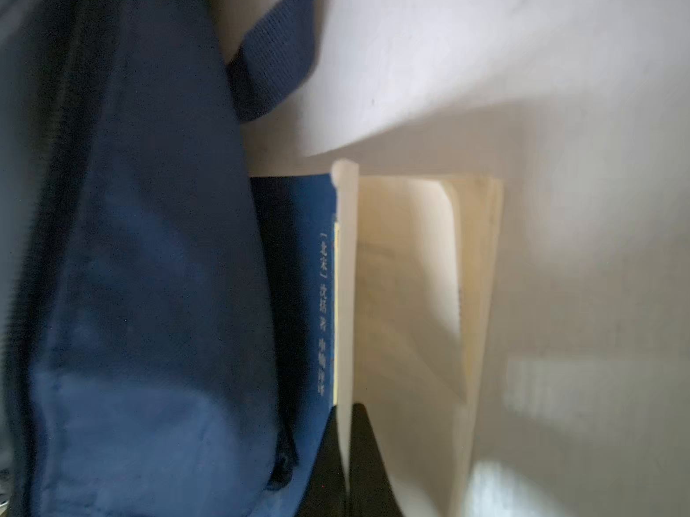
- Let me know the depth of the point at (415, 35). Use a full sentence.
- Measured from the camera, the point at (415, 35) is 3.4 inches away.
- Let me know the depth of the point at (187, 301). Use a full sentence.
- Measured from the camera, the point at (187, 301) is 3.4 inches away.
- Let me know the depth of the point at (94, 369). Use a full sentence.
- Measured from the camera, the point at (94, 369) is 2.8 inches away.
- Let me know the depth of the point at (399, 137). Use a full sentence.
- Measured from the camera, the point at (399, 137) is 3.7 inches away.
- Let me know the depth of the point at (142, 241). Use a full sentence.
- Measured from the camera, the point at (142, 241) is 3.1 inches away.
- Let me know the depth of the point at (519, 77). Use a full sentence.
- Measured from the camera, the point at (519, 77) is 2.9 inches away.
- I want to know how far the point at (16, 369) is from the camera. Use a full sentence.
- Measured from the camera, the point at (16, 369) is 2.6 inches away.
